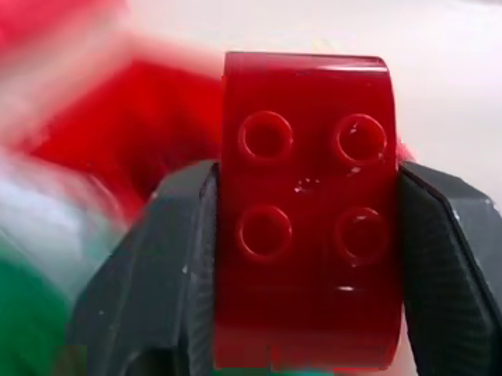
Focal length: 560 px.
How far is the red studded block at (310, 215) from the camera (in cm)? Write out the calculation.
Physical span: about 5.5 cm
Edge pixels: (307, 366), (314, 54)
Apparent span = sqrt((314 - 307)^2 + (366 - 54)^2) = 312 px
Depth = focal length * physical span / apparent span = 560 * 5.5 / 312 = 9.9 cm
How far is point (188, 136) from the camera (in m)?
0.310
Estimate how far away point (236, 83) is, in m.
0.099
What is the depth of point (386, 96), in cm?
9.9
